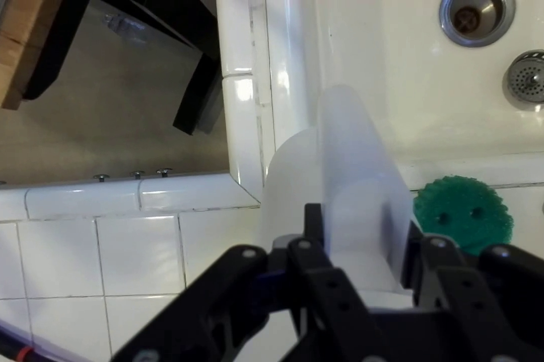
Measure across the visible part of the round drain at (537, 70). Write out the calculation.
Physical span ≈ 7.8 cm
Edge pixels: (537, 50), (537, 103)
Span in the image = 103 − 50 = 53 px
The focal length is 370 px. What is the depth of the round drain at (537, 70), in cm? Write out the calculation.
Distance = focal length × physical span ÷ span in the image = 370 × 7.8 ÷ 53 = 54.5 cm
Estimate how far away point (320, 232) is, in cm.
13.9
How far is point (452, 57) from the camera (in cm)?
57.9
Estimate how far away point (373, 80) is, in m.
0.591
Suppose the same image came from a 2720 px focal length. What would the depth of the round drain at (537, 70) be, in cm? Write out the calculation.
Distance = focal length × physical span ÷ span in the image = 2720 × 7.8 ÷ 53 = 400.3 cm
